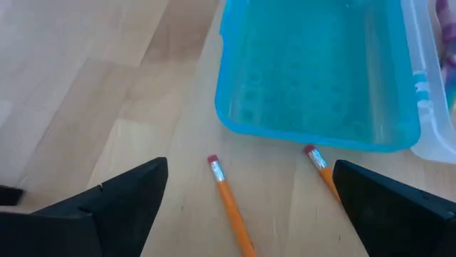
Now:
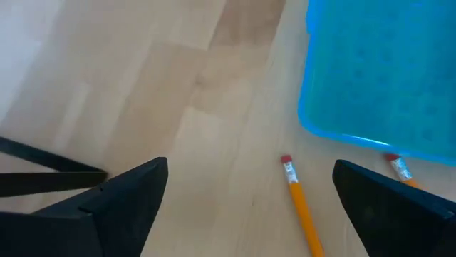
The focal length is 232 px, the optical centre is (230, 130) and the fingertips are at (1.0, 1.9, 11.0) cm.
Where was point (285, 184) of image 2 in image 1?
[214, 184]
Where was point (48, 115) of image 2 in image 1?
out of view
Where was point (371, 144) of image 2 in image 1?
[289, 136]
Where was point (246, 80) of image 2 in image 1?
[175, 92]
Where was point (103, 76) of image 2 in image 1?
[30, 94]
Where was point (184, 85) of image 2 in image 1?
[115, 99]
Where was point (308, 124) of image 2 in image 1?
[228, 122]
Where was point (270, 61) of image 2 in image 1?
[197, 74]
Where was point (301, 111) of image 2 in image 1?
[219, 109]
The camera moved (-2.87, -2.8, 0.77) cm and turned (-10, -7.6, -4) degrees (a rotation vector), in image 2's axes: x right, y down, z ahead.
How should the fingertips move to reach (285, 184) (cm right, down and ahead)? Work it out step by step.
Same point in image 1: (214, 184)
Lens distortion: small
With the camera's turn undone = (214, 184) rotated by (10, 7.6, 4) degrees = (243, 142)
Disparity in x = 243 - 285 = -42 px
Pixels from centre = 243 - 230 = 13 px
Depth = (focal length * move right - pixels from centre * move ahead) / disparity = (232 * (-2.87) - 13 * 0.77) / (-42) = (-665.84 - 10.01) / (-42) = -675.85 / (-42) = 16.1 cm
Right of the camera = (x - centre x) * depth / focal length = (285 - 230) * 16.1 / 232 = 3.8 cm
Down from the camera = (y - centre y) * depth / focal length = (184 - 130) * 16.1 / 232 = 3.7 cm
Offset = (right, down, depth) - fingertips = (3.8, 3.7, 16.1) - (1.0, 1.9, 11.0) = (2.8, 1.8, 5.1) cm
Between the fingers? no
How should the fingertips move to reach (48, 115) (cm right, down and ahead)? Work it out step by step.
Same point in image 1: out of view, so can't triangulate
Depth: about 18.2 cm
Right of the camera: about -14.5 cm
Down from the camera: about -1.2 cm
Offset = (right, down, depth) - fingertips = (-14.5, -1.2, 18.2) - (1.0, 1.9, 11.0) = (-15.5, -3.1, 7.2) cm
Between the fingers? no
